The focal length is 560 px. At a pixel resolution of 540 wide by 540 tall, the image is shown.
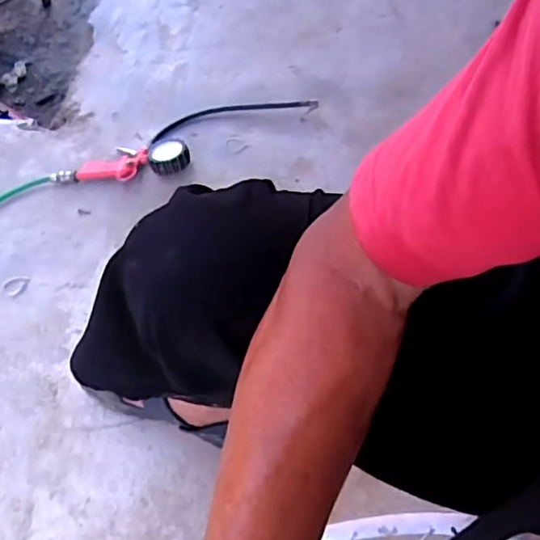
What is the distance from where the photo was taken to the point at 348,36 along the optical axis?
1.166m

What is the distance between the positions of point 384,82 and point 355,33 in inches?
5.96

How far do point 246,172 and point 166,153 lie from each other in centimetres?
14.5

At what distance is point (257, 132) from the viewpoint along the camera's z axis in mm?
1052

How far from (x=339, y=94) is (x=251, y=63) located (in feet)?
0.641

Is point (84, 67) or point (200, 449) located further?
point (84, 67)

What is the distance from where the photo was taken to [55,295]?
0.900 m

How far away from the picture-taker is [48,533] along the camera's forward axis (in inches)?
28.89

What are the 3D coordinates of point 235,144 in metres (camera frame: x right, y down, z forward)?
(-0.064, -0.233, 1.037)

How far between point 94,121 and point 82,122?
0.097ft

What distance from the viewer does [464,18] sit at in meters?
1.203

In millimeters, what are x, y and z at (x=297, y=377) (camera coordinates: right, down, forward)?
(14, 56, 290)

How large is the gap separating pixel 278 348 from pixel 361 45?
1013mm

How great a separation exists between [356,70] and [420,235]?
93.8 cm

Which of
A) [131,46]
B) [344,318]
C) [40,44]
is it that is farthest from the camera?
[40,44]

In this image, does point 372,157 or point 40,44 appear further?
point 40,44

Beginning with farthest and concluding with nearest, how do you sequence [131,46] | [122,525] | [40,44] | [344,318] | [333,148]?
[40,44] → [131,46] → [333,148] → [122,525] → [344,318]

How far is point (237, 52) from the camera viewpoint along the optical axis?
1143 mm

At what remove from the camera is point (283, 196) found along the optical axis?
406 millimetres

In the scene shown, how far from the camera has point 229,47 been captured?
1.149m

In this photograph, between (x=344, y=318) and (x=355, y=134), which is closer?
(x=344, y=318)

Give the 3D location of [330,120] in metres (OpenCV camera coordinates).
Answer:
(0.115, -0.284, 1.068)

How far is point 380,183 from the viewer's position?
0.901 feet
